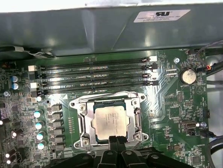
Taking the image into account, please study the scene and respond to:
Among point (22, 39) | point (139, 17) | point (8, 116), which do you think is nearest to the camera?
point (139, 17)

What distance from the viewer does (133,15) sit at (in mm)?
88

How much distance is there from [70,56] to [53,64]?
0.079 ft

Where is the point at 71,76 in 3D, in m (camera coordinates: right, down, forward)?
(-0.051, -0.010, 0.194)

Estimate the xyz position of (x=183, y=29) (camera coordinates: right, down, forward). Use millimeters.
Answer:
(61, -45, 127)

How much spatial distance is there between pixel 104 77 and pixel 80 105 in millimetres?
47

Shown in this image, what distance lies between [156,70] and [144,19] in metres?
0.11

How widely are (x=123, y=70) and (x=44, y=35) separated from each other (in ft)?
0.37

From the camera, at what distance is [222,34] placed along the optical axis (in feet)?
0.52

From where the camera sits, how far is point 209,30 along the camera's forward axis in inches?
5.42

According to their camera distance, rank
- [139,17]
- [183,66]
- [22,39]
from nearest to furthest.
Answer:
[139,17] < [22,39] < [183,66]

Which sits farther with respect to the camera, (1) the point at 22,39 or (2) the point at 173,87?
(2) the point at 173,87

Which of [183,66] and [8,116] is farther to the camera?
[183,66]

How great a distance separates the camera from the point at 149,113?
0.21 metres

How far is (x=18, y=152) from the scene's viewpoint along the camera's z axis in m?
0.18

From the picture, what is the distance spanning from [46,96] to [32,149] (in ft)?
0.24

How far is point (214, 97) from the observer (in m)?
0.23

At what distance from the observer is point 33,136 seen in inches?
7.60

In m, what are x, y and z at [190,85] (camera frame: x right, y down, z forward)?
(0.112, 0.002, 0.214)

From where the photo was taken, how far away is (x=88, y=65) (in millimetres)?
196

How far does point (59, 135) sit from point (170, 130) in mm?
153

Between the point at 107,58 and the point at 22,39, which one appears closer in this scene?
the point at 22,39

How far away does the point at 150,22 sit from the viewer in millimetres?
102
